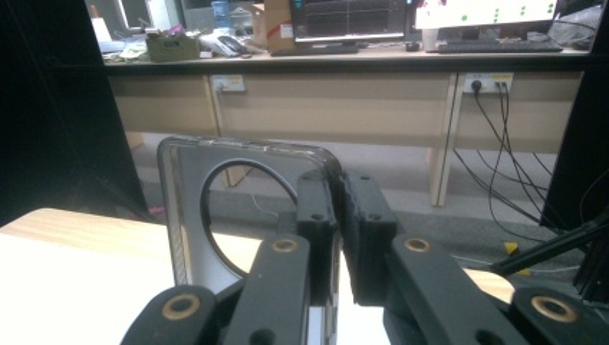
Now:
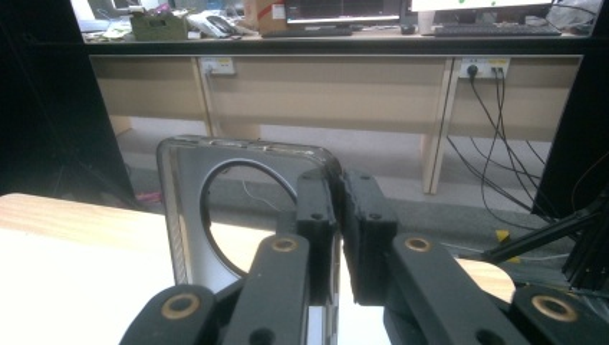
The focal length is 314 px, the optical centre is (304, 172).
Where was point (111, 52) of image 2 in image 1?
[128, 72]
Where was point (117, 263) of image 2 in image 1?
[145, 273]
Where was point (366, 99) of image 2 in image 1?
[373, 114]
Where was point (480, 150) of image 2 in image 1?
[487, 162]
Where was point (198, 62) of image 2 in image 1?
[210, 80]
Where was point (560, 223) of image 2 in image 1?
[569, 235]
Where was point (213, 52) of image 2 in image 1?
[224, 71]
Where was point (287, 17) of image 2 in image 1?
[295, 36]
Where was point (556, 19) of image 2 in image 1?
[557, 35]
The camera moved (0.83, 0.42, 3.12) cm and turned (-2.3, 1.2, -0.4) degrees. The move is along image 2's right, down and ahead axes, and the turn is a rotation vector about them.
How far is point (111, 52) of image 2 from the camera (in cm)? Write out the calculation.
Same point in image 1: (128, 72)
Lens distortion: small
With the camera's turn undone = (128, 72) rotated by (2.3, -1.2, 0.4) degrees = (117, 55)
Parallax in x = 117 − 111 = 6 px, too small to triangulate
Estimated depth ≈ 113.7 cm
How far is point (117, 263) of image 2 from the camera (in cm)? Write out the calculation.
Same point in image 1: (145, 273)
Lens distortion: small
With the camera's turn undone = (145, 273) rotated by (2.3, -1.2, 0.4) degrees = (138, 259)
Parallax in x = 138 − 117 = 21 px
Pixels from centre = 138 − 304 = -166 px
Depth = (focal length × move right − pixels from centre × move ahead) ÷ parallax = (314 × 0.83 − (-166) × 3.12) ÷ 21 = (260.62 − (-517.92)) ÷ 21 = 778.54 ÷ 21 = 37.1 cm
